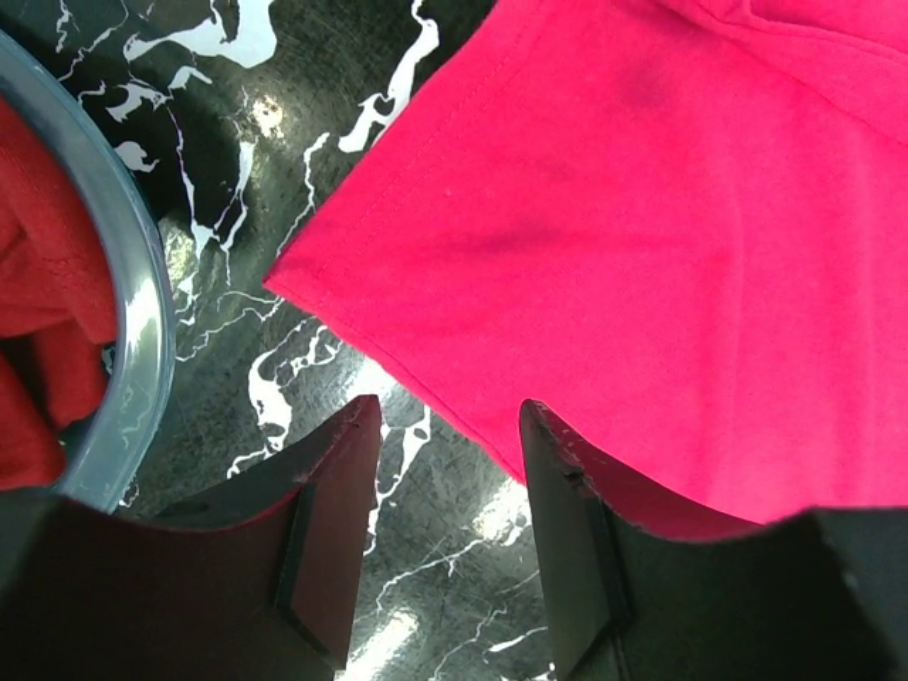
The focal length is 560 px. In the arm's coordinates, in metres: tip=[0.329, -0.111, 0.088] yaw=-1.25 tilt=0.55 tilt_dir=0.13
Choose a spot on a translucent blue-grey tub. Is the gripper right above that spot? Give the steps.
Translucent blue-grey tub: at (108, 453)
Spot straight below the gripper: (429, 332)
Offset right in the image ≈ -0.089 m
Offset up in the image ≈ -0.007 m
Image right, in the arm's axes = (cos(yaw), sin(yaw)) = (cos(-1.25), sin(-1.25)) = (0.315, -0.949)
Image up, in the arm's axes = (-sin(yaw), cos(yaw)) = (0.949, 0.315)
Move = offset right × image right + offset up × image up = -0.089 × (0.315, -0.949) + (-0.007) × (0.949, 0.315) = (-0.035, 0.082) m
Target = tip + move = (0.329, -0.111) + (-0.035, 0.082) = (0.294, -0.029) m
Distance to move = √((-0.035)² + 0.082²) = 0.089 m
Lined up (within 0.02 m)? 0.089 ≥ 0.02, so no
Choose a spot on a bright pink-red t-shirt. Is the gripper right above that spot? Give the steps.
Bright pink-red t-shirt: at (629, 220)
Spot straight below the gripper: (429, 332)
Offset right in the image ≈ 0.078 m
Offset up in the image ≈ 0.044 m
Image right, in the arm's axes = (cos(yaw), sin(yaw)) = (cos(-1.25), sin(-1.25)) = (0.315, -0.949)
Image up, in the arm's axes = (-sin(yaw), cos(yaw)) = (0.949, 0.315)
Move = offset right × image right + offset up × image up = 0.078 × (0.315, -0.949) + 0.044 × (0.949, 0.315) = (0.066, -0.060) m
Target = tip + move = (0.329, -0.111) + (0.066, -0.060) = (0.395, -0.171) m
Distance to move = √(0.066² + (-0.060)²) = 0.089 m
Lined up (within 0.02 m)? 0.089 ≥ 0.02, so no
